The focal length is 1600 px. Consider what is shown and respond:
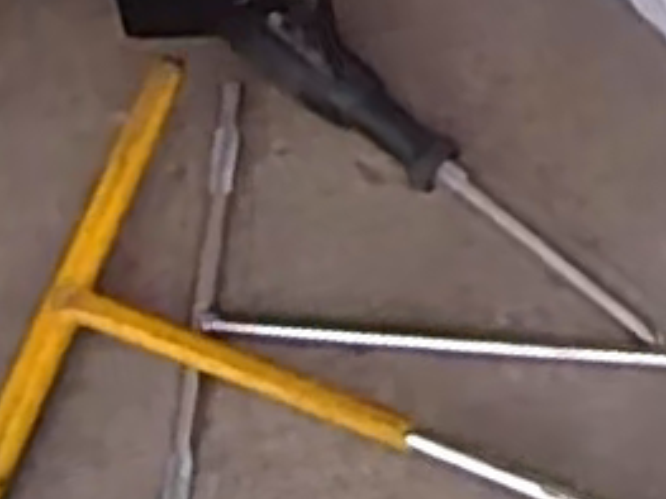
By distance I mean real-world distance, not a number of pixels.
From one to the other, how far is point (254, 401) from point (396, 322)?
0.184 feet

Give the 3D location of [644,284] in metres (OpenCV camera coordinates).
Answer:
(0.109, 0.012, 0.557)

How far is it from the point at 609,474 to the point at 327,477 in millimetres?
95

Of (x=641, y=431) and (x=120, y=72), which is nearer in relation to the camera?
(x=641, y=431)

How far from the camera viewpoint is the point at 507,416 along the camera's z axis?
0.544 metres

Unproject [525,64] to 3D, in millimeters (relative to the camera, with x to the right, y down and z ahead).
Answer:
(71, -68, 592)

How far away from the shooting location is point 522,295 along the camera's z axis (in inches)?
22.11

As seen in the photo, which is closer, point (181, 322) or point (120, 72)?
point (181, 322)

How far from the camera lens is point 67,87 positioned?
60.6cm

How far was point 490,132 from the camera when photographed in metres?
0.578

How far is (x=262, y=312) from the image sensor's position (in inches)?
22.04

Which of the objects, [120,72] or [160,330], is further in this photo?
[120,72]

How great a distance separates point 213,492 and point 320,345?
0.202 ft

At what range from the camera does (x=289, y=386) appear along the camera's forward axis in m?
0.536

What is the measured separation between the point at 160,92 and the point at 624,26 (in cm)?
17.5

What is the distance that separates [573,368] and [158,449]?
0.472ft

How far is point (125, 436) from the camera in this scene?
552mm

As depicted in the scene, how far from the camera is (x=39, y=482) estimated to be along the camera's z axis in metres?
0.549

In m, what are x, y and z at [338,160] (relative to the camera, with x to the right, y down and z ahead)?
(0.002, -0.032, 0.587)

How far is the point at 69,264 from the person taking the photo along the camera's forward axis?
1.813ft

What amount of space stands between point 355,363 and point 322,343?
0.014m
